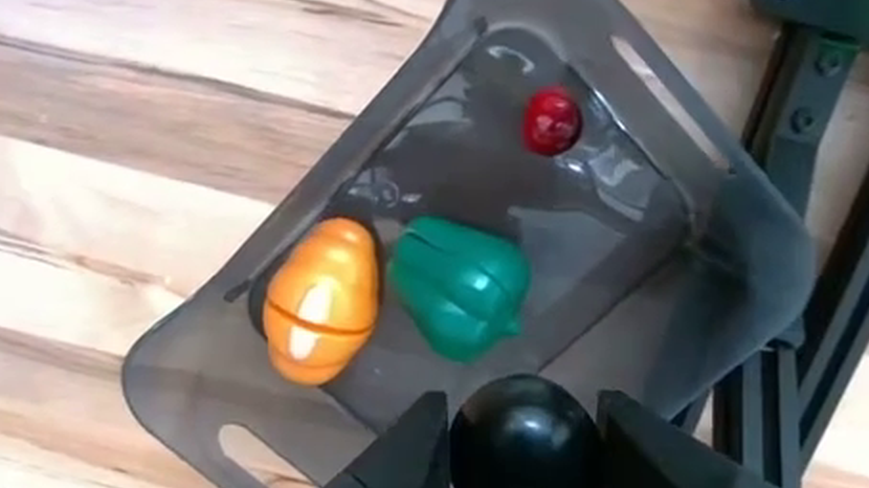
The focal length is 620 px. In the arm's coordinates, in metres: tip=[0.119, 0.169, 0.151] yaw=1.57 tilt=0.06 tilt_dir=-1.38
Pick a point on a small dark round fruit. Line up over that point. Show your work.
Small dark round fruit: pixel (525, 435)
Going straight down, the gripper lands at: (532, 418)
Error right in the picture: about -0.001 m
Error up in the picture: about 0.007 m (as if seen from straight overhead; perspective puts the point's pixel below the landing spot)
Picture right, in the arm's axes = (cos(yaw), sin(yaw)) = (cos(1.57), sin(1.57)) = (0.001, 1.000)
Picture up, in the arm's axes = (-sin(yaw), cos(yaw)) = (-1.000, 0.001)
Move = error right * picture right + error up * picture up = -0.001 * (0.001, 1.000) + 0.007 * (-1.000, 0.001) = (-0.007, -0.001) m
Target = tip + move = (0.119, 0.169) + (-0.007, -0.001) = (0.112, 0.168) m
Distance to move = sqrt((-0.007)^2 + (-0.001)^2) = 0.007 m
Lined up before moving (within 0.02 m)? 0.007 < 0.02, so yes
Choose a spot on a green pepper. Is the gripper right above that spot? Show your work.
Green pepper: pixel (456, 266)
Going straight down, the gripper lands at: (532, 418)
Error right in the picture: about -0.023 m
Error up in the picture: about -0.010 m (as if seen from straight overhead; perspective puts the point's pixel above the landing spot)
Picture right, in the arm's axes = (cos(yaw), sin(yaw)) = (cos(1.57), sin(1.57)) = (0.001, 1.000)
Picture up, in the arm's axes = (-sin(yaw), cos(yaw)) = (-1.000, 0.001)
Move = error right * picture right + error up * picture up = -0.023 * (0.001, 1.000) + (-0.010) * (-1.000, 0.001) = (0.010, -0.023) m
Target = tip + move = (0.119, 0.169) + (0.010, -0.023) = (0.129, 0.146) m
Distance to move = sqrt(0.010^2 + (-0.023)^2) = 0.025 m
Lined up (within 0.02 m)? 0.025 >= 0.02, so no
